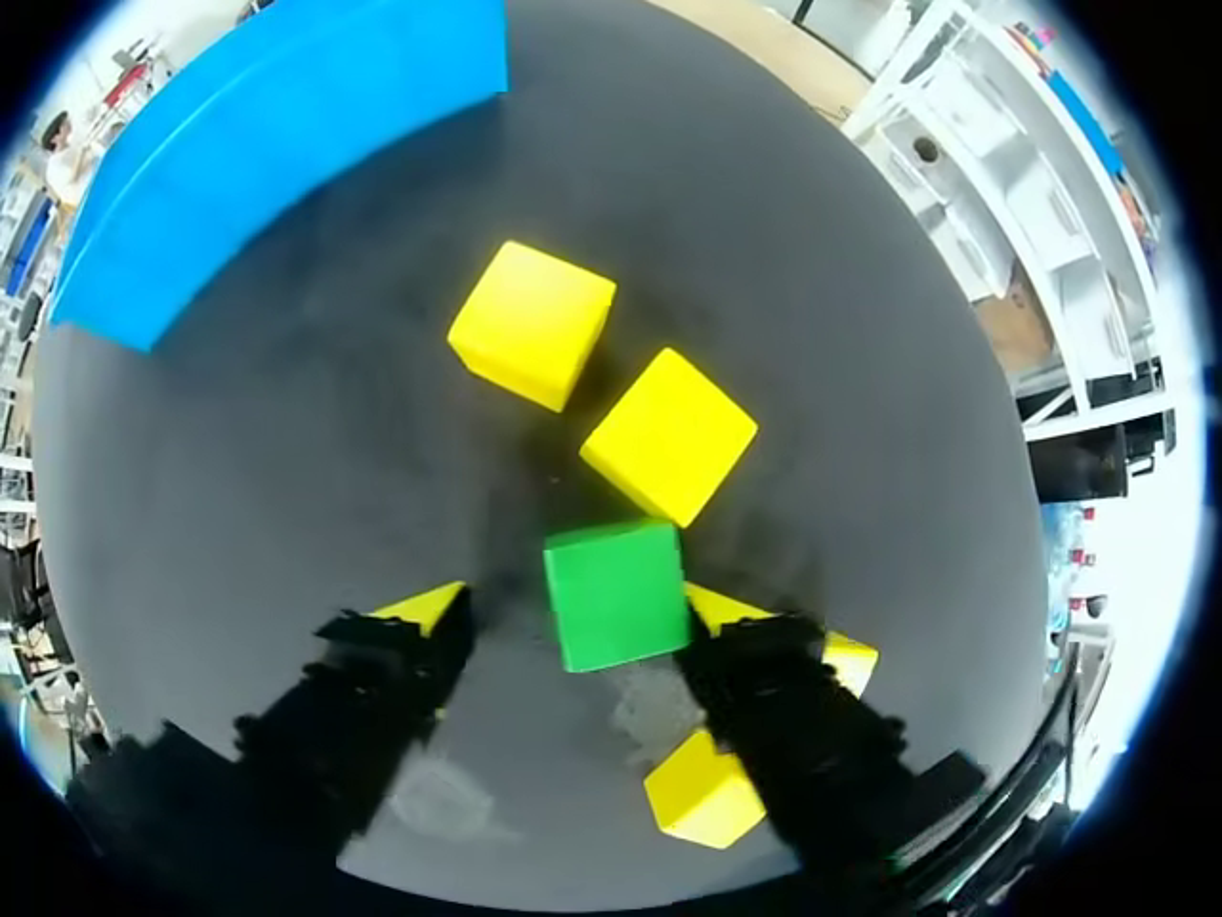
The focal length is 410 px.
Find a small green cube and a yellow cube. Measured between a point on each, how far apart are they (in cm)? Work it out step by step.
Small green cube: at (613, 574), depth ≈ 8.1 cm
Yellow cube: at (669, 444), depth ≈ 8.5 cm
Gap in the image plane ≈ 2.9 cm
Depth gap = 8.5 - 8.1 = 0.4 cm
Distance = √(gap in the image plane² + depth gap²) = √(2.9² + 0.4²) = 2.9 cm
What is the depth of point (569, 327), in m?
0.085
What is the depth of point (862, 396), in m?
0.116
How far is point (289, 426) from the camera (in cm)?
10.5
